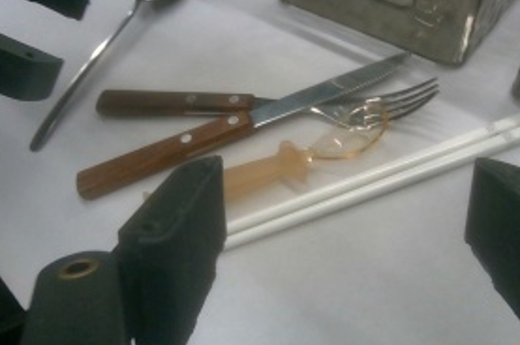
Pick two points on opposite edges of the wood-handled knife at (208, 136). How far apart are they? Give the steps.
Actual size ~ 19.9 cm
Endpoints: (77, 189), (406, 57)
Apparent size = sqrt((406 - 77)**2 + (189 - 57)**2) = 354 px
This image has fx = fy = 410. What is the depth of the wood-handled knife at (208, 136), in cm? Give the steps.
Distance = focal length * actual size / apparent size = 410 * 19.9 / 354 = 23.0 cm
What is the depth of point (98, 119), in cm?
25.4
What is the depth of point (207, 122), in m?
0.243
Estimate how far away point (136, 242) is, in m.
0.066
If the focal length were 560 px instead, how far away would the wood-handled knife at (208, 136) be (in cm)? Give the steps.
Distance = focal length * actual size / apparent size = 560 * 19.9 / 354 = 31.5 cm
